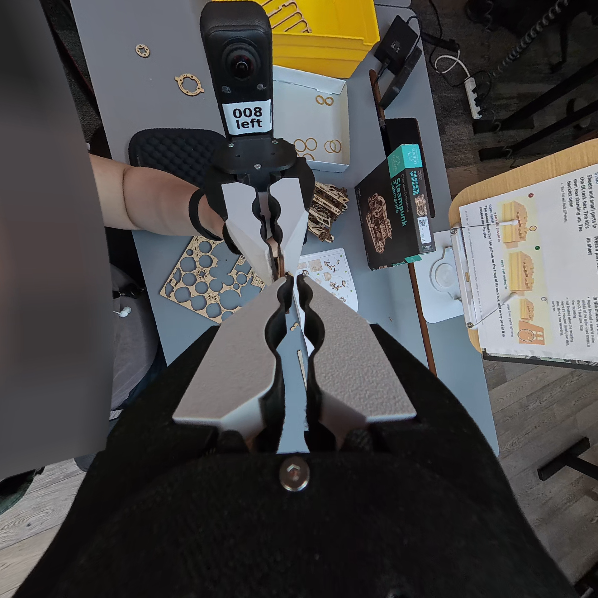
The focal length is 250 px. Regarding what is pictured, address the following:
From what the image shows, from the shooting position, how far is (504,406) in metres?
1.725

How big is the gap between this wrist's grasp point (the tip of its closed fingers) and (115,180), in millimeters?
355

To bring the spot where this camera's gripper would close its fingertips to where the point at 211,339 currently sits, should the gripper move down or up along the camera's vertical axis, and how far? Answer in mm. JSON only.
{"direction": "down", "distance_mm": 28}

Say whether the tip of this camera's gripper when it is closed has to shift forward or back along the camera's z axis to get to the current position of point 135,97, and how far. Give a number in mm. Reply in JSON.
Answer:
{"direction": "forward", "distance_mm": 307}

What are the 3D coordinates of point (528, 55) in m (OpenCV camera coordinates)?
(1.664, -1.770, 1.822)

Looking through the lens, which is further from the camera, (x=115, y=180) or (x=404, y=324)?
(x=404, y=324)

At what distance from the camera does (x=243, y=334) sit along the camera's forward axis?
0.300 ft

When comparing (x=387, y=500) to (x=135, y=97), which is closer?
(x=387, y=500)

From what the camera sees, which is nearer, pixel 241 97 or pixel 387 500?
pixel 387 500

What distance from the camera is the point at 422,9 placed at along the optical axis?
1.548m

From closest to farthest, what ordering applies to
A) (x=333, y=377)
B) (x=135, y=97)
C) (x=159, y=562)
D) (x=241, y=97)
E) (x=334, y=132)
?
1. (x=159, y=562)
2. (x=333, y=377)
3. (x=241, y=97)
4. (x=135, y=97)
5. (x=334, y=132)

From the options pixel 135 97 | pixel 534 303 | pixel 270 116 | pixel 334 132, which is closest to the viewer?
pixel 270 116

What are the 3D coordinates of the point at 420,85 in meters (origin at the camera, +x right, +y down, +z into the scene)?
(0.310, -0.545, 0.640)

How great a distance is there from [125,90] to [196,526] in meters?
0.659

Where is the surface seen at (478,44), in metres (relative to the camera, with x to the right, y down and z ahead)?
(1.204, -1.702, 1.679)

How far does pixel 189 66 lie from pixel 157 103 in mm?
101

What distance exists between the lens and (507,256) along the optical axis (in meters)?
0.446

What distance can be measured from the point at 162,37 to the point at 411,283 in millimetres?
727

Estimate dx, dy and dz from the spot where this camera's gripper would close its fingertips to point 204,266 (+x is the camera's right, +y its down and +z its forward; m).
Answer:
(-0.183, -0.050, 0.338)

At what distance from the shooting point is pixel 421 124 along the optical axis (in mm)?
642

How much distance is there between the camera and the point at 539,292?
423mm

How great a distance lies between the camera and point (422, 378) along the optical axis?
7.5 centimetres

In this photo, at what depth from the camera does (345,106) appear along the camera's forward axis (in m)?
0.553

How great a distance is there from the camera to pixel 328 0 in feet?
1.873

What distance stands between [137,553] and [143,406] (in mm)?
33

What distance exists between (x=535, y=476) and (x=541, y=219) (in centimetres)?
239.6

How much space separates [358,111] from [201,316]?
0.586 metres
